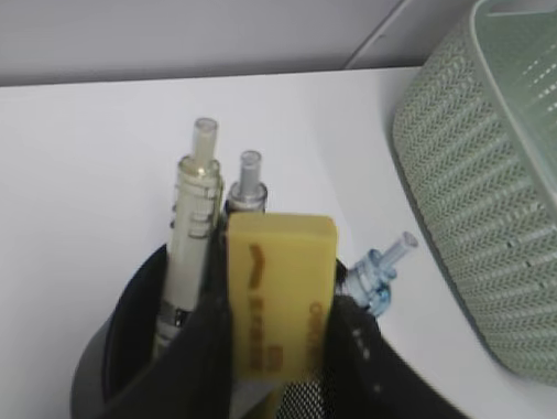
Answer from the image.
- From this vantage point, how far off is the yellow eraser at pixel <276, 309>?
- Around 10.7 cm
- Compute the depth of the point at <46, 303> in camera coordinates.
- Around 21.8 cm
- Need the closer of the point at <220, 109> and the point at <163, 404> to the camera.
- The point at <163, 404>
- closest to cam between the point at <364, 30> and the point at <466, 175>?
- The point at <466, 175>
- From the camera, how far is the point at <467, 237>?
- Around 28.6 cm
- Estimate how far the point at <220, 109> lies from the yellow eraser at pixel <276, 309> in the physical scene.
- Around 20.0 cm
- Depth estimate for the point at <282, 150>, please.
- Around 29.6 cm
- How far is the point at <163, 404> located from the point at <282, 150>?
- Around 22.8 cm
